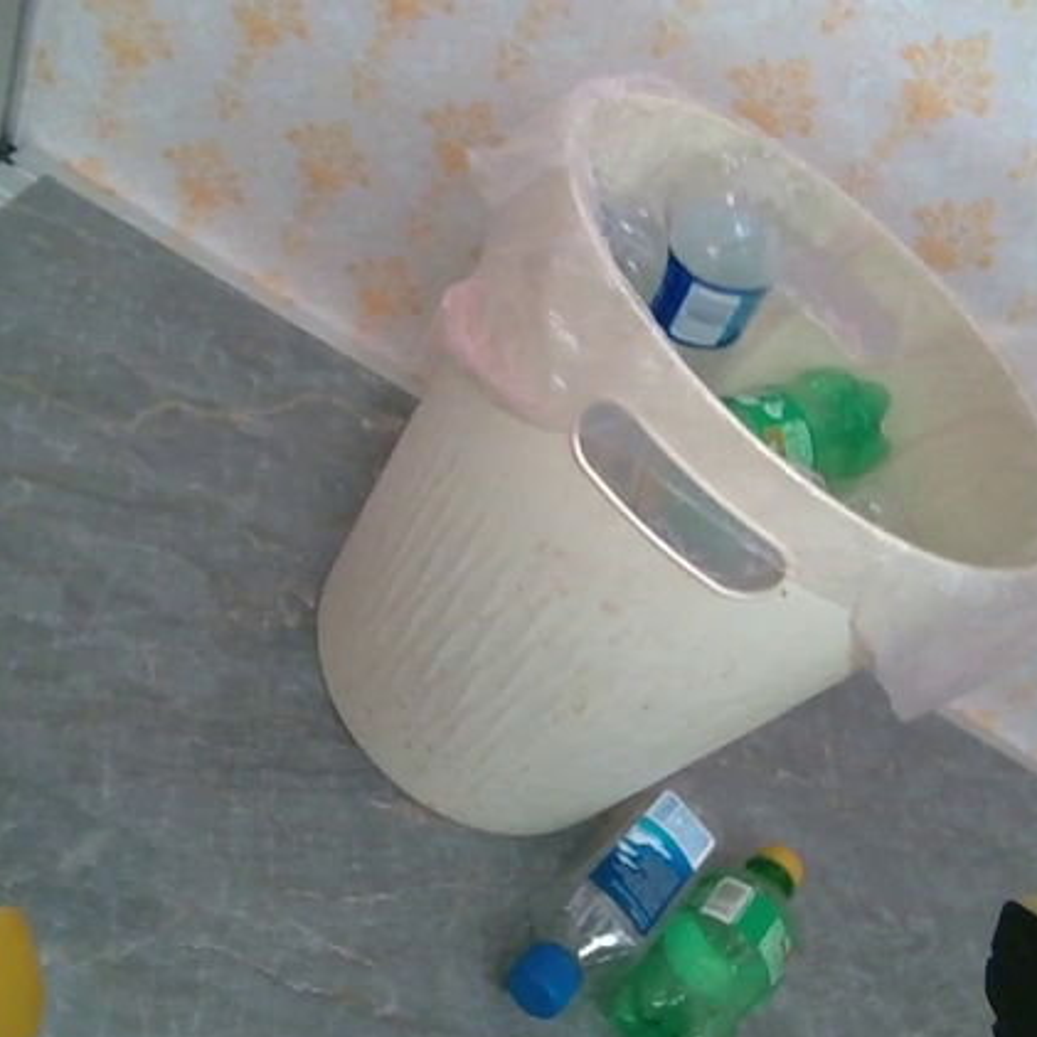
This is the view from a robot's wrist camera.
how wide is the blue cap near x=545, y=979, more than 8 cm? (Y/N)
N.
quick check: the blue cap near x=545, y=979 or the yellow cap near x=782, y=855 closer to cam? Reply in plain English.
Of the blue cap near x=545, y=979 and the yellow cap near x=782, y=855, nearest the camera position is the blue cap.
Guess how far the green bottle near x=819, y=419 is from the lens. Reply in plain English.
Seen from the camera, the green bottle near x=819, y=419 lies at a depth of 46.1 cm.
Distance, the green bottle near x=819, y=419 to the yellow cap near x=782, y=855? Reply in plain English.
The actual distance between the green bottle near x=819, y=419 and the yellow cap near x=782, y=855 is close to 26.4 cm.
